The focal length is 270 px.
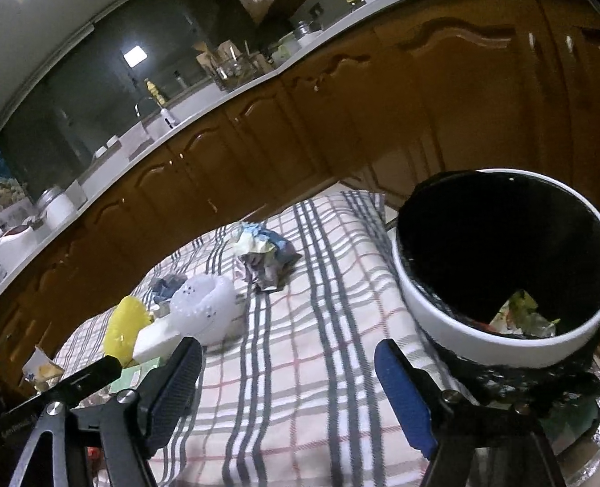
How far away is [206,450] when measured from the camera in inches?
6.11

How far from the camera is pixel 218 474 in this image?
0.134 metres

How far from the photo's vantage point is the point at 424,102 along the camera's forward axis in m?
0.563

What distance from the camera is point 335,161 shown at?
142.1 cm

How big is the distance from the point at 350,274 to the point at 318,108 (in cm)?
112.0

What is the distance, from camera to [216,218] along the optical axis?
4.938 feet

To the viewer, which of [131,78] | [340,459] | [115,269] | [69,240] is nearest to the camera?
[340,459]

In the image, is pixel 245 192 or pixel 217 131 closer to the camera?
pixel 217 131

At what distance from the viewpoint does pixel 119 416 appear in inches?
2.10

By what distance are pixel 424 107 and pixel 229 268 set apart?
1.955 ft

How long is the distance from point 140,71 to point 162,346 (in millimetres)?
2201

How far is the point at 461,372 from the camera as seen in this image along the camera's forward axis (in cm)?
13.2

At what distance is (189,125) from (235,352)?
136.9cm

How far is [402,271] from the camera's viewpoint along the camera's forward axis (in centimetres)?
18.0

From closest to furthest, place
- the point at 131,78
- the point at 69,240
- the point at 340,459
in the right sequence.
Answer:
1. the point at 340,459
2. the point at 69,240
3. the point at 131,78

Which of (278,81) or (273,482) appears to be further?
(278,81)

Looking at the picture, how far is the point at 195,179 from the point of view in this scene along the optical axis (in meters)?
1.390

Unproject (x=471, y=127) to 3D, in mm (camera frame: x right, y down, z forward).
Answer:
(372, -259, 474)

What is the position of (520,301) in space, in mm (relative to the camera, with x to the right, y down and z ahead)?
(253, 58, 232)

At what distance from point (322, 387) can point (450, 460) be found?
0.140 meters

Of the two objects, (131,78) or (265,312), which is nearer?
(265,312)

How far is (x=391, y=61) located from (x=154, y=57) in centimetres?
190.9

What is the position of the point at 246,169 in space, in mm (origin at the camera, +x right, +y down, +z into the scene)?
(-290, -410, 1456)
